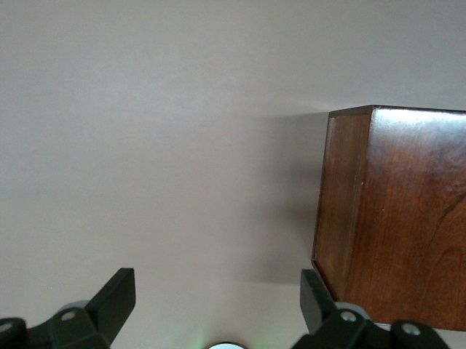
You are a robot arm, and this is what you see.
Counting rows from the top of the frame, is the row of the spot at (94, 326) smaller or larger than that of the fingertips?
The row number is larger for the spot at (94, 326).

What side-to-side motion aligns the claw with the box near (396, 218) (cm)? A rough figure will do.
The horizontal offset in the image from the tool tip to the box near (396, 218) is 25 centimeters right.

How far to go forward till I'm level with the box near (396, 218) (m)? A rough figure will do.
Along the tool axis, the box near (396, 218) sits beyond the tool tip by 0.25 meters.

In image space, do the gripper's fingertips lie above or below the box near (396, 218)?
The gripper's fingertips appear below the box near (396, 218) in the image.

